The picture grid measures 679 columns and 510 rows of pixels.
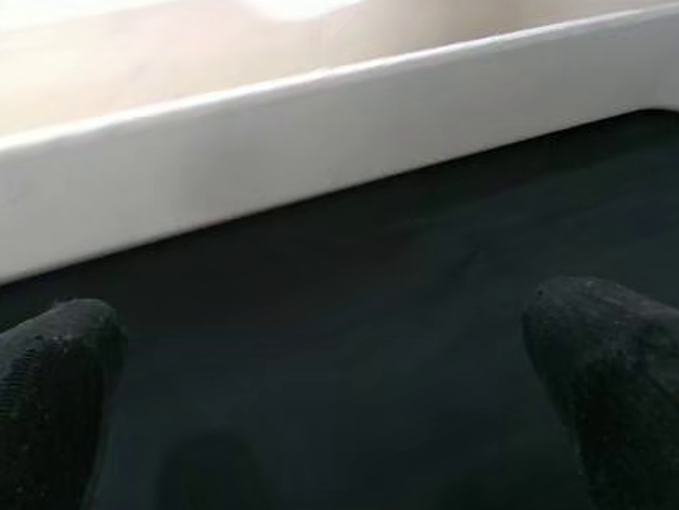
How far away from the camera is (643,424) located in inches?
3.04

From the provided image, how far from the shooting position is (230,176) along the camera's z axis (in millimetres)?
169

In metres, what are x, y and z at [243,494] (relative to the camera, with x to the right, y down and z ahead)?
(-0.020, 0.050, 0.133)

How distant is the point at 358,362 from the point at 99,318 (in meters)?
0.079

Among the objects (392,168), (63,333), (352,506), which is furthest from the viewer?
(392,168)

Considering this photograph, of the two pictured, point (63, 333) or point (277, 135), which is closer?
point (63, 333)

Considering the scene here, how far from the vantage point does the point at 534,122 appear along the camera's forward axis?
21.7cm

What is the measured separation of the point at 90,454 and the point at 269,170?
0.349 feet

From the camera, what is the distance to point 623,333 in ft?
0.266

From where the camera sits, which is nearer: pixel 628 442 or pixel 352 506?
pixel 628 442

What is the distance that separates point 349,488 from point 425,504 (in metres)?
0.016

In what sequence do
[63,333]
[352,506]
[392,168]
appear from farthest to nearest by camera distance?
[392,168] > [352,506] > [63,333]

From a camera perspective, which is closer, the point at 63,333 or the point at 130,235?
the point at 63,333

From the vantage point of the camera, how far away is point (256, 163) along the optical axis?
0.170m

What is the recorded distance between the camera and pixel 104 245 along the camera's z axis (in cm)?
16.2

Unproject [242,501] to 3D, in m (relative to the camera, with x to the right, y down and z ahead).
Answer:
(-0.020, 0.051, 0.132)

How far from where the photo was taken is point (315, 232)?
7.24 inches

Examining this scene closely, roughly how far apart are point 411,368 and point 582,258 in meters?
0.067

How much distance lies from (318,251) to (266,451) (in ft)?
0.194

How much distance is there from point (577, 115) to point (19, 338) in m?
0.201

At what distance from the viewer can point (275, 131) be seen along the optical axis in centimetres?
16.5

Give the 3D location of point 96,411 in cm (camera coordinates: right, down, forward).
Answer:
(-3.2, 2.1, 8.3)

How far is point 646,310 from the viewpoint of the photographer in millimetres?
82
